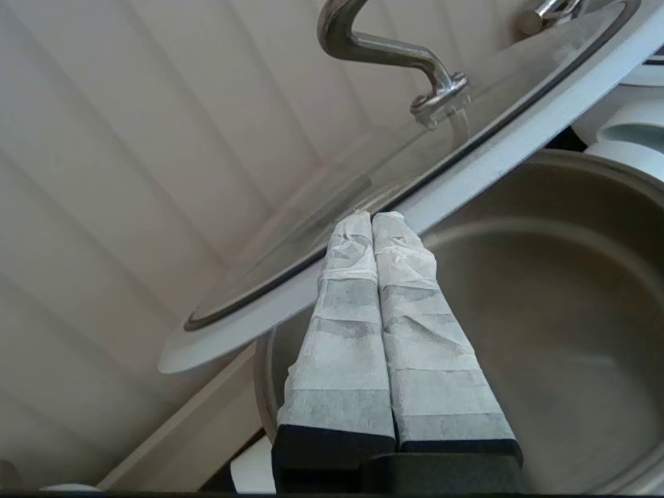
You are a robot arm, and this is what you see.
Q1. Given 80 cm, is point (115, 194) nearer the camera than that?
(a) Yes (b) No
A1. a

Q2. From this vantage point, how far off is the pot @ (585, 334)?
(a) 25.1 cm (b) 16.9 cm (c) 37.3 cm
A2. c

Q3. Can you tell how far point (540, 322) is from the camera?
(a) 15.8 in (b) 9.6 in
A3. a

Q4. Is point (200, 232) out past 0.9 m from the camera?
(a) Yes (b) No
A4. b

